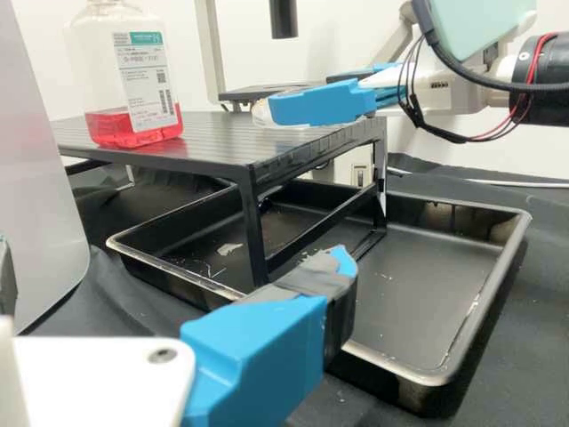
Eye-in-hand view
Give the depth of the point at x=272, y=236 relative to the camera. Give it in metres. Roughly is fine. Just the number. 0.52
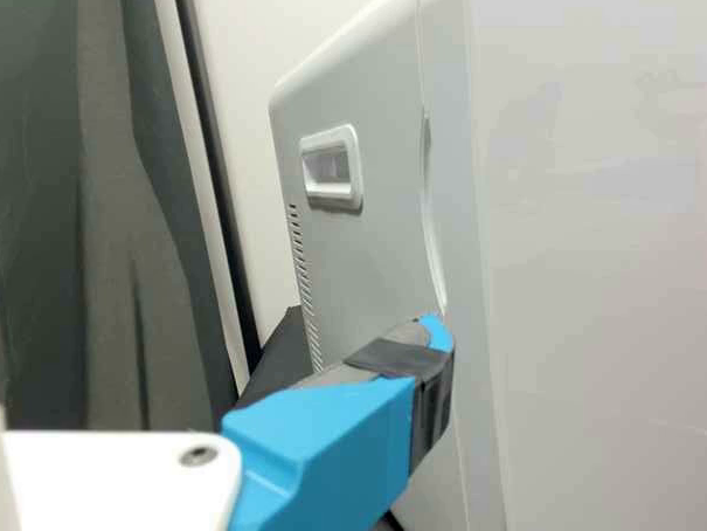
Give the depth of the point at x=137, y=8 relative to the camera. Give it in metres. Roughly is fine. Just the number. 0.76
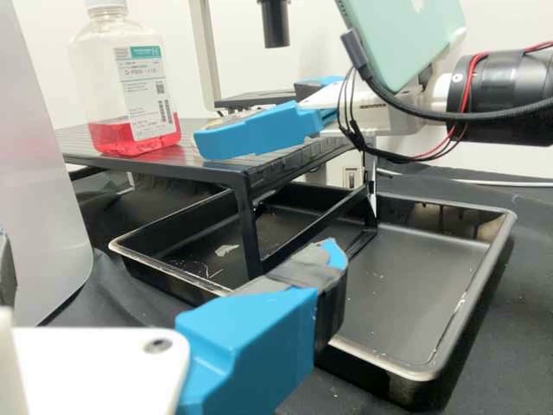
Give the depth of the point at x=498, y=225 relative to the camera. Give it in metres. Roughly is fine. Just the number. 0.43
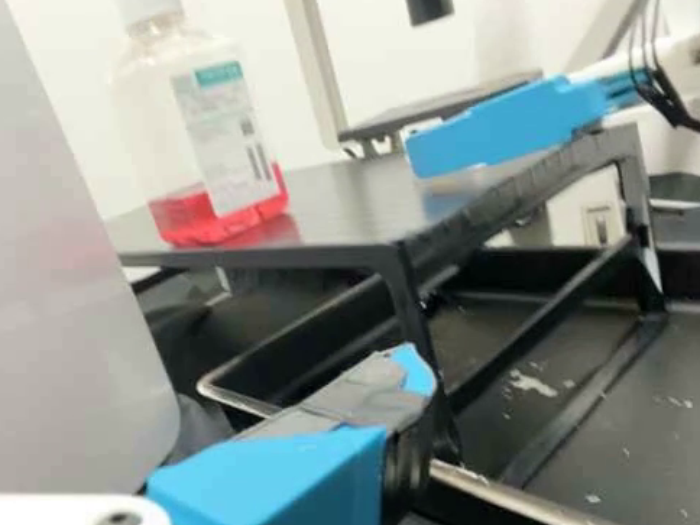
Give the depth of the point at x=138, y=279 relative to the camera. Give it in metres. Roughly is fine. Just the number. 0.95
